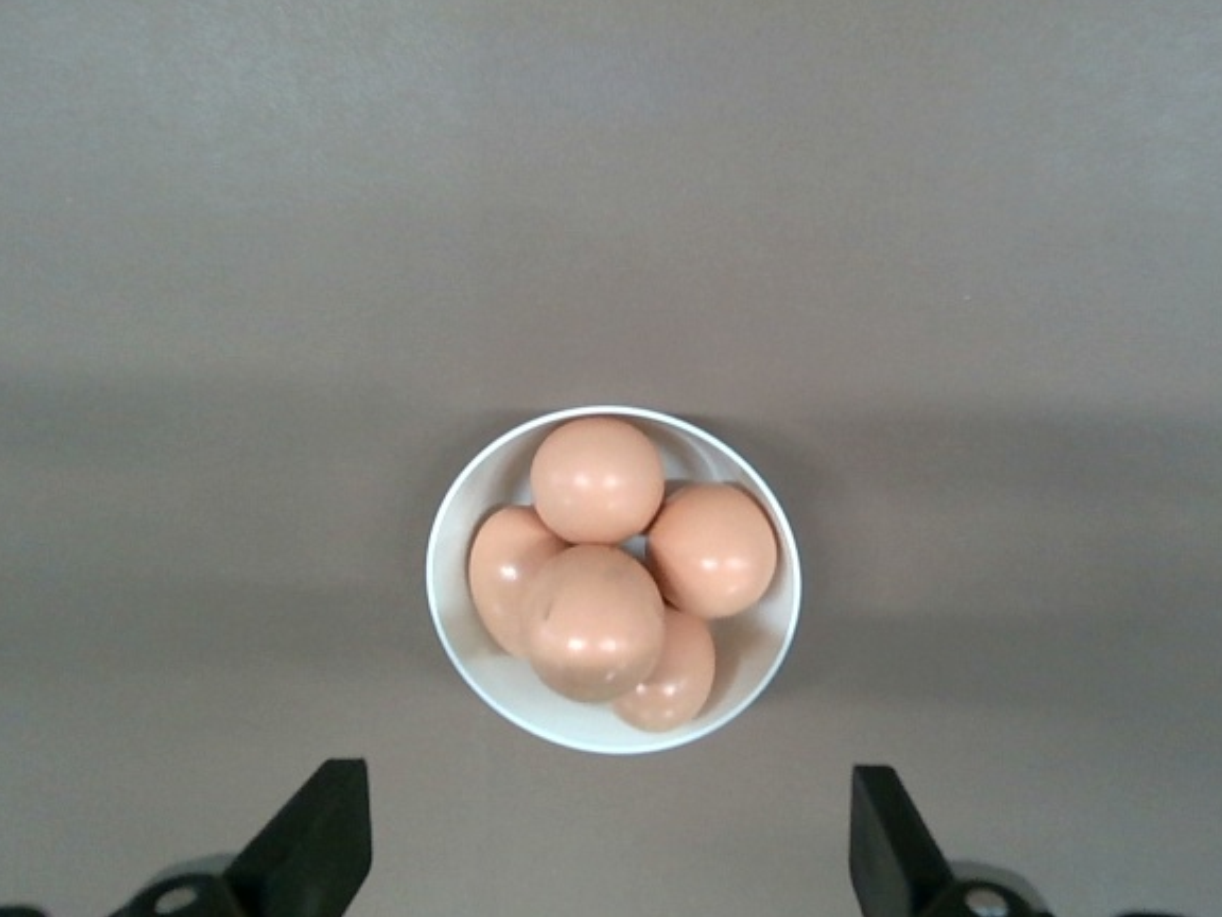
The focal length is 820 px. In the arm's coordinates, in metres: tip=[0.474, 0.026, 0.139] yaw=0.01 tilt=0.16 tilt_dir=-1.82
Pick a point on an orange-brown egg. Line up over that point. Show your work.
Orange-brown egg: at (711, 538)
Going straight down, the gripper lands at: (639, 631)
Error right in the picture: about 0.021 m
Error up in the picture: about 0.018 m
Picture right, in the arm's axes = (cos(yaw), sin(yaw)) = (cos(0.01), sin(0.01)) = (1.000, 0.010)
Picture up, in the arm's axes = (-sin(yaw), cos(yaw)) = (-0.010, 1.000)
Move = error right * picture right + error up * picture up = 0.021 * (1.000, 0.010) + 0.018 * (-0.010, 1.000) = (0.021, 0.018) m
Goal = tip + move = (0.474, 0.026) + (0.021, 0.018) = (0.495, 0.044) m
Distance to move = sqrt(0.021^2 + 0.018^2) = 0.028 m
Lined up to begin with (within 0.02 m)? 0.028 >= 0.02, so no
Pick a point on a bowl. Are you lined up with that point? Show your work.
Bowl: at (754, 639)
Going straight down, the gripper lands at: (639, 631)
Error right in the picture: about 0.035 m
Error up in the picture: about -0.021 m
Picture right, in the arm's axes = (cos(yaw), sin(yaw)) = (cos(0.01), sin(0.01)) = (1.000, 0.010)
Picture up, in the arm's axes = (-sin(yaw), cos(yaw)) = (-0.010, 1.000)
Move = error right * picture right + error up * picture up = 0.035 * (1.000, 0.010) + (-0.021) * (-0.010, 1.000) = (0.035, -0.021) m
Goal = tip + move = (0.474, 0.026) + (0.035, -0.021) = (0.509, 0.005) m
Distance to move = sqrt(0.035^2 + (-0.021)^2) = 0.041 m
Lined up (within 0.02 m)? 0.041 >= 0.02, so no
